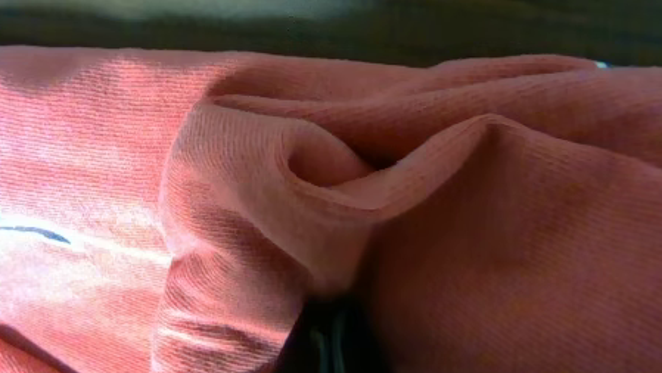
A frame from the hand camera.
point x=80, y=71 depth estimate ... 8.8 cm
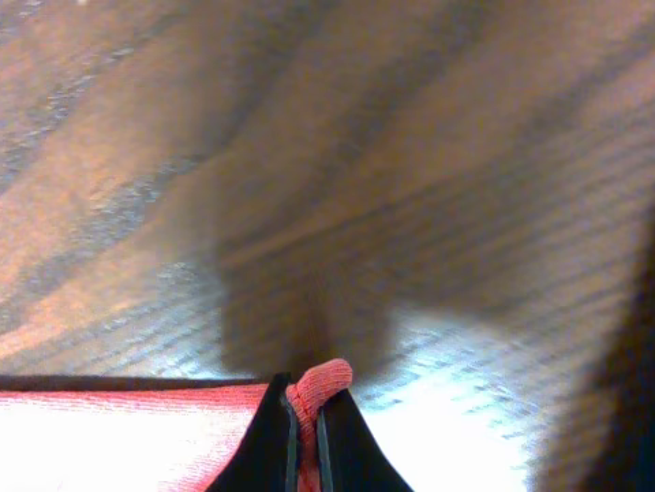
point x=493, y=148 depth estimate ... 8.6 cm
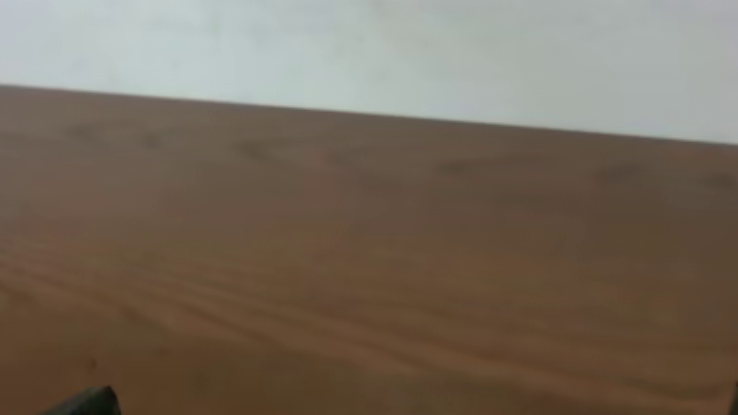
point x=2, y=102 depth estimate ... 74.3 cm
